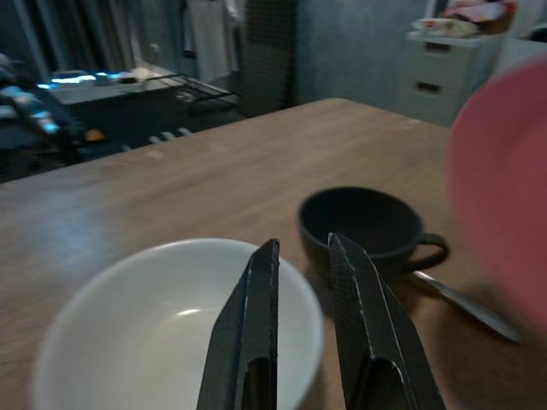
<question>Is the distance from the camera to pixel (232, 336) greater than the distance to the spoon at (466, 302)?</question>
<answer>Nope.</answer>
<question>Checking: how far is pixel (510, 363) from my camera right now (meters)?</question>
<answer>0.240 meters.</answer>
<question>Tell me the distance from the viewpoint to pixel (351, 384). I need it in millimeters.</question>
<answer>72 millimeters.</answer>
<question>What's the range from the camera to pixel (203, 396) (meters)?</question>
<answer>0.064 meters.</answer>
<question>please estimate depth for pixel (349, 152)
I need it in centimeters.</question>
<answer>55.1 centimeters.</answer>
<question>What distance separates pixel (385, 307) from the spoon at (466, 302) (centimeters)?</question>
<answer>24.0 centimeters.</answer>
